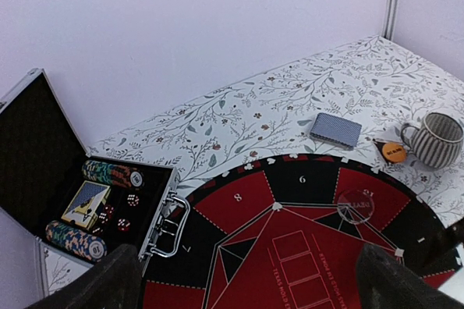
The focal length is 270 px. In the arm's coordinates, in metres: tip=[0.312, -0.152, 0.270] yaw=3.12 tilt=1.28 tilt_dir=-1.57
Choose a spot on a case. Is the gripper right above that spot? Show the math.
Case: at (44, 154)
Going straight down, the gripper lands: below the picture
Error right in the picture ≈ -0.358 m
Error up in the picture ≈ 0.200 m
Picture right, in the arm's axes = (cos(yaw), sin(yaw)) = (cos(3.12), sin(3.12)) = (-1.000, 0.022)
Picture up, in the arm's axes = (-sin(yaw), cos(yaw)) = (-0.022, -1.000)
Move = error right · picture right + error up · picture up = -0.358 · (-1.000, 0.022) + 0.200 · (-0.022, -1.000) = (0.354, -0.208) m
New position = tip + move = (0.312, -0.152) + (0.354, -0.208) = (0.666, -0.360) m
Distance to move = √(0.354² + (-0.208)²) = 0.411 m
Lined up (within 0.02 m)? 0.411 ≥ 0.02, so no
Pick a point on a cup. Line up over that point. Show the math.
Cup: at (435, 142)
Going straight down, the gripper lands: below the picture
Error right in the picture ≈ 0.312 m
Error up in the picture ≈ 0.233 m
Picture right, in the arm's axes = (cos(yaw), sin(yaw)) = (cos(3.12), sin(3.12)) = (-1.000, 0.022)
Picture up, in the arm's axes = (-sin(yaw), cos(yaw)) = (-0.022, -1.000)
Move = error right · picture right + error up · picture up = 0.312 · (-1.000, 0.022) + 0.233 · (-0.022, -1.000) = (-0.317, -0.226) m
New position = tip + move = (0.312, -0.152) + (-0.317, -0.226) = (-0.005, -0.378) m
Distance to move = √((-0.317)² + (-0.226)²) = 0.389 m
Lined up to begin with (within 0.02 m)? 0.389 ≥ 0.02, so no
